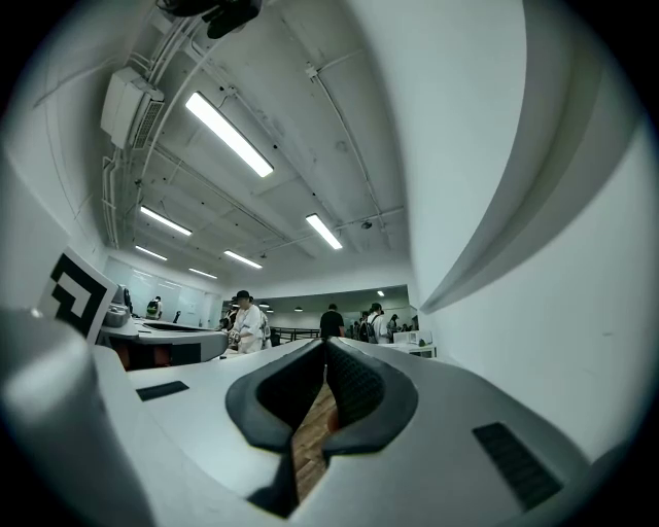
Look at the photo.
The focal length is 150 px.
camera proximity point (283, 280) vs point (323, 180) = point (323, 180)
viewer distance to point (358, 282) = 4.02 metres
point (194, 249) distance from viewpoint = 4.96 metres
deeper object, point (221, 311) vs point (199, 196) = point (221, 311)
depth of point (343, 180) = 2.28 metres
